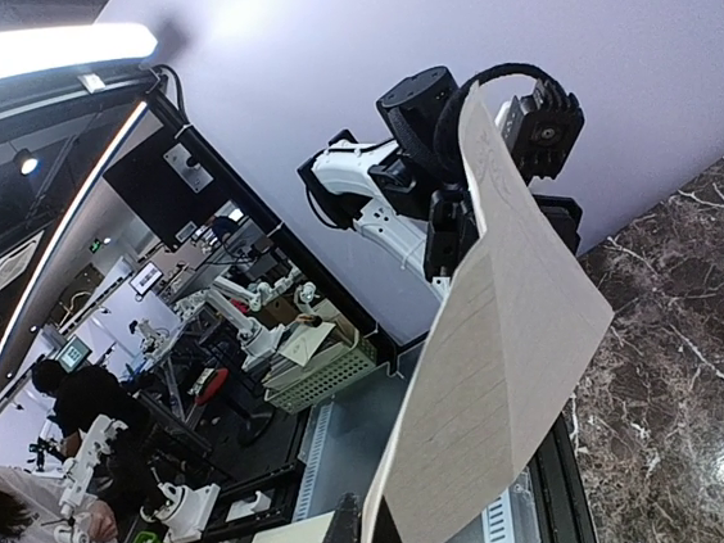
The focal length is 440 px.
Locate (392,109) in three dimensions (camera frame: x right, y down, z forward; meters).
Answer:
(0.022, -0.120, 0.312)

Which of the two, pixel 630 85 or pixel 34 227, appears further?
pixel 34 227

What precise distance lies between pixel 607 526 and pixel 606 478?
0.059m

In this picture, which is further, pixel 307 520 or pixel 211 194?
pixel 211 194

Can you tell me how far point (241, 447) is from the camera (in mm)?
2836

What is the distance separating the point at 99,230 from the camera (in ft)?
16.025

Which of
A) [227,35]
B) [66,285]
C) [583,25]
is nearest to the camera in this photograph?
[583,25]

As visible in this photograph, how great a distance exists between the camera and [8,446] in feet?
7.117

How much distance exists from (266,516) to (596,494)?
58.8 cm

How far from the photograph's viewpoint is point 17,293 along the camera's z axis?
412.2cm

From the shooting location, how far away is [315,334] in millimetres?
936

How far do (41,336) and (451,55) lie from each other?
354.8 cm

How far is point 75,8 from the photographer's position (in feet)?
7.204

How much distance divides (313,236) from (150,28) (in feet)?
1.656

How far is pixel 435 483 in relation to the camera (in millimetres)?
98

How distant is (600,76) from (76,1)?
10.485 feet

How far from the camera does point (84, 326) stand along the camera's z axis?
3.237 m

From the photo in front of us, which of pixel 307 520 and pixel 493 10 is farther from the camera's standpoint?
pixel 307 520

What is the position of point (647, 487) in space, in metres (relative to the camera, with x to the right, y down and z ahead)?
(0.289, 0.215, 0.342)

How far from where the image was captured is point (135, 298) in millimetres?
3737

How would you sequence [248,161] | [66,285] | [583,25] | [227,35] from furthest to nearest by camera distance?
[66,285] > [248,161] > [227,35] > [583,25]

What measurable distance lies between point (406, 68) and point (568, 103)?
520 mm

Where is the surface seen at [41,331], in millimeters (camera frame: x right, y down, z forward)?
(-2554, 460, 2848)
